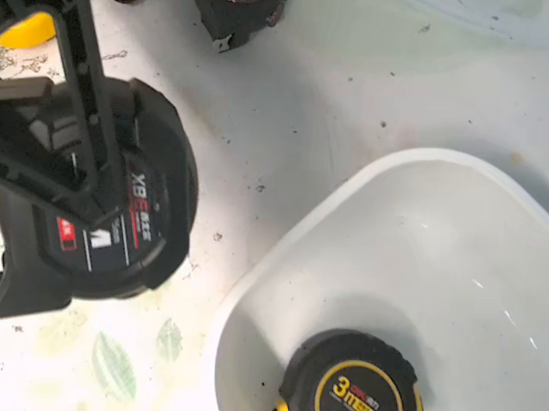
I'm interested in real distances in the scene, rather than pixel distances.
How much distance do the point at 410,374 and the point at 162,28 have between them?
0.715ft

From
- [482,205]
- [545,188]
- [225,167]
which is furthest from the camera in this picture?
[545,188]

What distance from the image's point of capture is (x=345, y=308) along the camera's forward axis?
0.301 metres

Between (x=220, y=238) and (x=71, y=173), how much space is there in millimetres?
152

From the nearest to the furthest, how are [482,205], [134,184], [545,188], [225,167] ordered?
[134,184] → [482,205] → [225,167] → [545,188]

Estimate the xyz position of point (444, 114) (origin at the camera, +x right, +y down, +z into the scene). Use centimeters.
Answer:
(9.3, -5.1, 32.9)

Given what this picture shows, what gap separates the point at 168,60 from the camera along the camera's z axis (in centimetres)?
30.7

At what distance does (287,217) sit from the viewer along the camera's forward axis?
1.003 ft

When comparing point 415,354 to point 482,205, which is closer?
point 482,205

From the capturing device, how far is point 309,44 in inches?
12.69

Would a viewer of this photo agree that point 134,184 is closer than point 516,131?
Yes

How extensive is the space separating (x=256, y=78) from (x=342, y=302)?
127mm

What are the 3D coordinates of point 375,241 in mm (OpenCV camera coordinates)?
(51, 17, 310)

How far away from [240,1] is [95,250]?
17.1cm

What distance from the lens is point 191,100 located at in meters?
0.306

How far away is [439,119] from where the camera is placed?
328mm

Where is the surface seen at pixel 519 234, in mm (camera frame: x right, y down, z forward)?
(106, 10, 273)

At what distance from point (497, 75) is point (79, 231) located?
27.1cm

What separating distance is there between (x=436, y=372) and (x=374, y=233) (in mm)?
71

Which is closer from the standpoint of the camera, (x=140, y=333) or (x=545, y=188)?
(x=140, y=333)

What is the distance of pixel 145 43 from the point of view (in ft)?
1.003

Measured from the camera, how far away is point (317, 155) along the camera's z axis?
31.4cm

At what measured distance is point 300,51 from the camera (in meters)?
0.321
